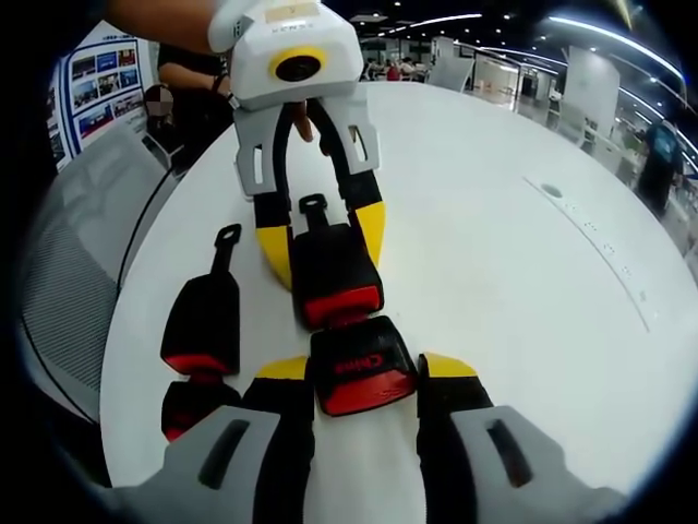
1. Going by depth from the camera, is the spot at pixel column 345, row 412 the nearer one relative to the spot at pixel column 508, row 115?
Yep.
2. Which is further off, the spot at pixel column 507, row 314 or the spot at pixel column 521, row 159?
The spot at pixel column 521, row 159.
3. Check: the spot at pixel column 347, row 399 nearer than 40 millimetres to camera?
Nope.
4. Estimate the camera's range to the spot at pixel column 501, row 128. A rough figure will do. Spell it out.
Four hundred seventy-five millimetres.
